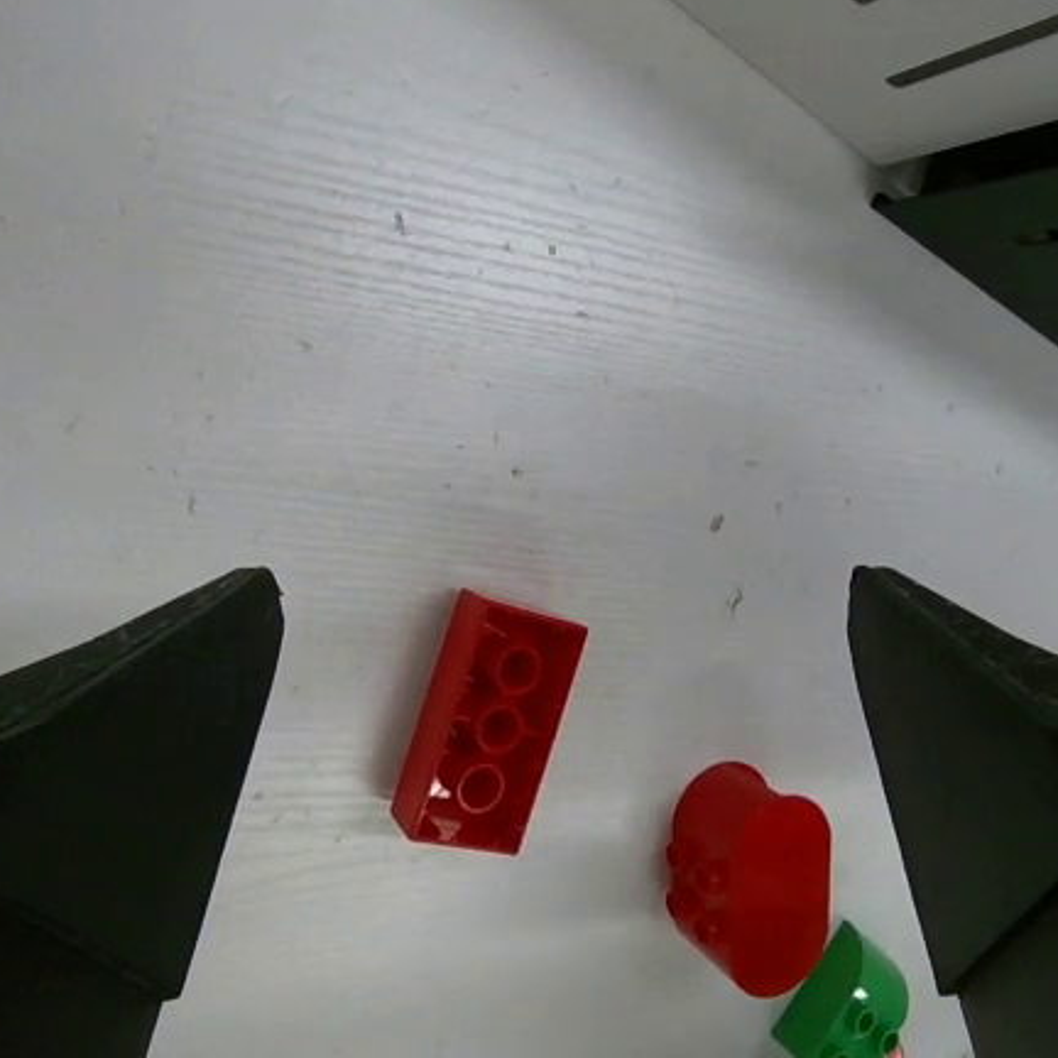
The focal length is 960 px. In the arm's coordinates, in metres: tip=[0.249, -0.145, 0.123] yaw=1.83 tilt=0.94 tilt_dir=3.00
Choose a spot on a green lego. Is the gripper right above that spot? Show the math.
Green lego: at (846, 1010)
Going straight down, the gripper lands at: (367, 530)
Gap right in the image: about 0.156 m
Gap up in the image: about -0.170 m
Image right, in the arm's axes = (cos(yaw), sin(yaw)) = (cos(1.83), sin(1.83)) = (-0.256, 0.967)
Image up, in the arm's axes = (-sin(yaw), cos(yaw)) = (-0.967, -0.256)
Move = gap right * image right + gap up * image up = 0.156 * (-0.256, 0.967) + (-0.170) * (-0.967, -0.256) = (0.124, 0.194) m
New position = tip + move = (0.249, -0.145) + (0.124, 0.194) = (0.373, 0.049) m
Length of the move = sqrt(0.124^2 + 0.194^2) = 0.230 m
Lined up (within 0.02 m)? 0.230 >= 0.02, so no
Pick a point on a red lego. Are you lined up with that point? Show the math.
Red lego: at (498, 691)
Going straight down, the gripper lands at: (367, 530)
Gap right in the image: about 0.028 m
Gap up in the image: about -0.042 m
Image right, in the arm's axes = (cos(yaw), sin(yaw)) = (cos(1.83), sin(1.83)) = (-0.256, 0.967)
Image up, in the arm's axes = (-sin(yaw), cos(yaw)) = (-0.967, -0.256)
Move = gap right * image right + gap up * image up = 0.028 * (-0.256, 0.967) + (-0.042) * (-0.967, -0.256) = (0.033, 0.038) m
New position = tip + move = (0.249, -0.145) + (0.033, 0.038) = (0.282, -0.107) m
Length of the move = sqrt(0.033^2 + 0.038^2) = 0.050 m
Lined up (within 0.02 m)? 0.050 >= 0.02, so no
